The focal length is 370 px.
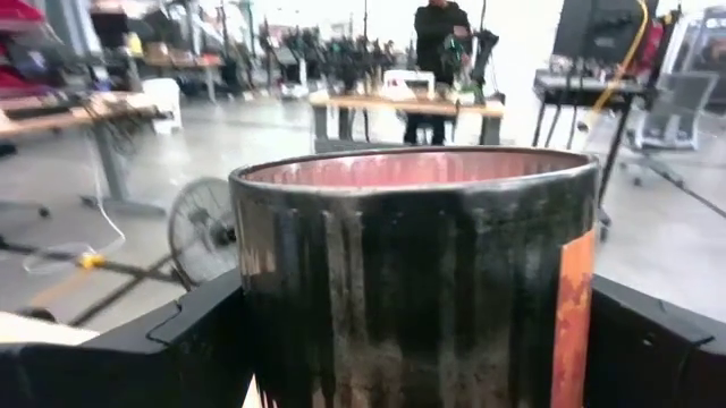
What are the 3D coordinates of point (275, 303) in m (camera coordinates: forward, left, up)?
(0.069, 0.017, -0.018)

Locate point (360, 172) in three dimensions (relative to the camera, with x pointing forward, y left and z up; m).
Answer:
(0.122, 0.002, 0.011)

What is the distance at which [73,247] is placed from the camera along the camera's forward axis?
2180 mm

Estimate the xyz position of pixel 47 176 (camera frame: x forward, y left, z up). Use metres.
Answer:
(3.176, 2.791, 0.270)

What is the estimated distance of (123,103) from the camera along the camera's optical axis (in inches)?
92.57

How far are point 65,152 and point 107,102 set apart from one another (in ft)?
7.01

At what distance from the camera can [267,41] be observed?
556.9cm

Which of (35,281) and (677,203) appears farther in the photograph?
(677,203)

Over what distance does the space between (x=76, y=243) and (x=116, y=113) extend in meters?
0.83

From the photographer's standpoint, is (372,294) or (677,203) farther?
(677,203)

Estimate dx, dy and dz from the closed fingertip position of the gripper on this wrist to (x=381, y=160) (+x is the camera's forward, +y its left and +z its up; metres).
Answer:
(0.016, 0.005, 0.034)

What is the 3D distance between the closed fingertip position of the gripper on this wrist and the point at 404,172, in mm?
35

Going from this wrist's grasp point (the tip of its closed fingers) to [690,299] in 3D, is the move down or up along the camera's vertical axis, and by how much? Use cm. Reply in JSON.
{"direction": "down", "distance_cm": 47.4}

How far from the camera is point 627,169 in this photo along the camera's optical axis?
12.648 ft

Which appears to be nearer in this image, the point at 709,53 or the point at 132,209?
the point at 132,209

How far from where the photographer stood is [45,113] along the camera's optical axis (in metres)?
1.92

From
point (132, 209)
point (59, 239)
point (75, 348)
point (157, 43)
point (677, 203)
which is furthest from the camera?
point (157, 43)

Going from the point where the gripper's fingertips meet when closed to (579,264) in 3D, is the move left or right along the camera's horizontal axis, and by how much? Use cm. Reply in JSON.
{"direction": "right", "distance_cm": 2.8}

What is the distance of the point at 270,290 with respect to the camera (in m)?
0.07

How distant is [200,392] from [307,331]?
0.92 inches

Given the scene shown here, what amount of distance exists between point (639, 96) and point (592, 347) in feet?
8.88

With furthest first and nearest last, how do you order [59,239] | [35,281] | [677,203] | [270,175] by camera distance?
[677,203] → [59,239] → [35,281] → [270,175]

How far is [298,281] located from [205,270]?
1.74 meters

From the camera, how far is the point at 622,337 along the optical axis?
71mm

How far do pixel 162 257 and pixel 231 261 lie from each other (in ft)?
2.25

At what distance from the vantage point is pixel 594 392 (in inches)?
3.05

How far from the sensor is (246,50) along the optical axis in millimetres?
5554
